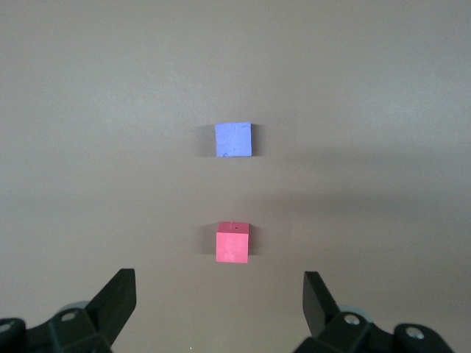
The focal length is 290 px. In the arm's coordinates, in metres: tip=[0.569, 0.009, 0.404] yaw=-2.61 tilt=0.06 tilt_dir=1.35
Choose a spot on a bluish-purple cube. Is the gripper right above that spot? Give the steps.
Bluish-purple cube: pixel (232, 140)
Where the gripper would land: (241, 183)
Offset right in the picture ≈ -0.012 m
Offset up in the picture ≈ 0.086 m
Picture right, in the arm's axes = (cos(yaw), sin(yaw)) = (cos(-2.61), sin(-2.61)) = (-0.862, -0.507)
Picture up, in the arm's axes = (-sin(yaw), cos(yaw)) = (0.507, -0.862)
Move = offset right * picture right + offset up * picture up = -0.012 * (-0.862, -0.507) + 0.086 * (0.507, -0.862) = (0.054, -0.068) m
Goal = tip + move = (0.569, 0.009) + (0.054, -0.068) = (0.623, -0.059) m
Length of the move = sqrt(0.054^2 + (-0.068)^2) = 0.087 m
Lined up (within 0.02 m)? 0.087 >= 0.02, so no
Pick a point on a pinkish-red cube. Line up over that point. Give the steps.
Pinkish-red cube: pixel (232, 242)
Where the gripper would land: (241, 183)
Offset right in the picture ≈ -0.018 m
Offset up in the picture ≈ -0.103 m
Picture right, in the arm's axes = (cos(yaw), sin(yaw)) = (cos(-2.61), sin(-2.61)) = (-0.862, -0.507)
Picture up, in the arm's axes = (-sin(yaw), cos(yaw)) = (0.507, -0.862)
Move = offset right * picture right + offset up * picture up = -0.018 * (-0.862, -0.507) + (-0.103) * (0.507, -0.862) = (-0.037, 0.098) m
Goal = tip + move = (0.569, 0.009) + (-0.037, 0.098) = (0.532, 0.107) m
Length of the move = sqrt((-0.037)^2 + 0.098^2) = 0.105 m
Already lined up (within 0.02 m)? 0.105 >= 0.02, so no
